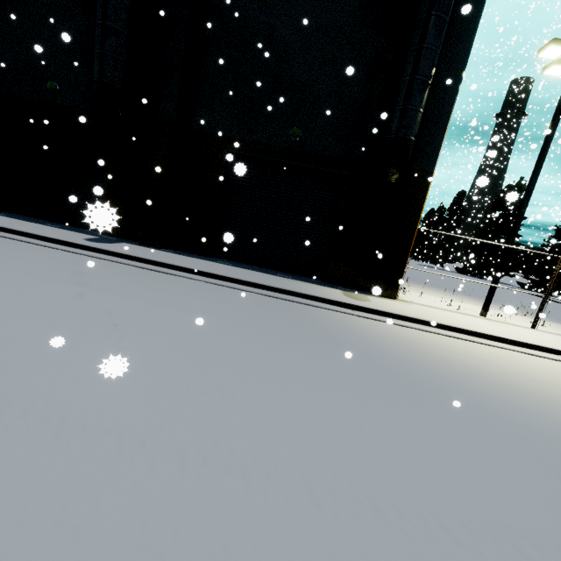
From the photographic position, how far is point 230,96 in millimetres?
10938

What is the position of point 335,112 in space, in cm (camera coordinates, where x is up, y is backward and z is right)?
(640, -1069, 209)

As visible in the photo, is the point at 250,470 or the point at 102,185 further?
the point at 102,185

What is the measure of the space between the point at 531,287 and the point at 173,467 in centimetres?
4702

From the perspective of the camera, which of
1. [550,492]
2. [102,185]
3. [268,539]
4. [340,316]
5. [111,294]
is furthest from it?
[102,185]

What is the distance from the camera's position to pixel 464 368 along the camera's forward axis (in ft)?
21.3

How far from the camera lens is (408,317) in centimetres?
913

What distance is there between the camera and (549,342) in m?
9.59

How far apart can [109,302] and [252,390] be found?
13.2 ft

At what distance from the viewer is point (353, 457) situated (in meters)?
3.21

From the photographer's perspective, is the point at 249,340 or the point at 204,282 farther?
the point at 204,282

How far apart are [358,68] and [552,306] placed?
24882mm

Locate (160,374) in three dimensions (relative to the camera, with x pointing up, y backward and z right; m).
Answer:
(-1.33, -3.97, -1.69)

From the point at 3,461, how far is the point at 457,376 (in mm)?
7112

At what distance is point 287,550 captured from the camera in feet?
7.11

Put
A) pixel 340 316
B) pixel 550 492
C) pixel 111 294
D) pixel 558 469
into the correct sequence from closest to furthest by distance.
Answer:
pixel 550 492, pixel 558 469, pixel 111 294, pixel 340 316

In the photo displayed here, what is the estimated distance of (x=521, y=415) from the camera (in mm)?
4914

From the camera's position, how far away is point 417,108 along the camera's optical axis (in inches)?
340

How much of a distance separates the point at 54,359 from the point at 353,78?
40.2 ft

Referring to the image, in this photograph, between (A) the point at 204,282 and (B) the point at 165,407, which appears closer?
(B) the point at 165,407

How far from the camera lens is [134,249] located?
35.1ft

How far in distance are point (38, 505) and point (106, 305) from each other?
4.36 m

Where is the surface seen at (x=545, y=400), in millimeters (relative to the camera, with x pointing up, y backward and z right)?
(-2438, -5715, 5402)
